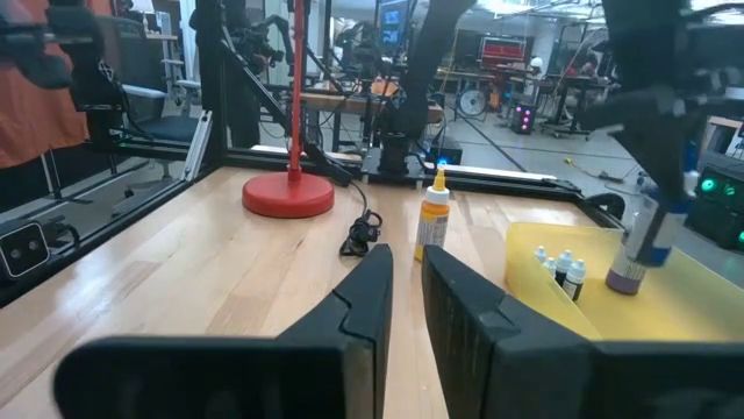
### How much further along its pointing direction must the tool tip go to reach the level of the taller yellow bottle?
31.4 centimetres

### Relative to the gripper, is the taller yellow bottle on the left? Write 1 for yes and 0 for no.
0

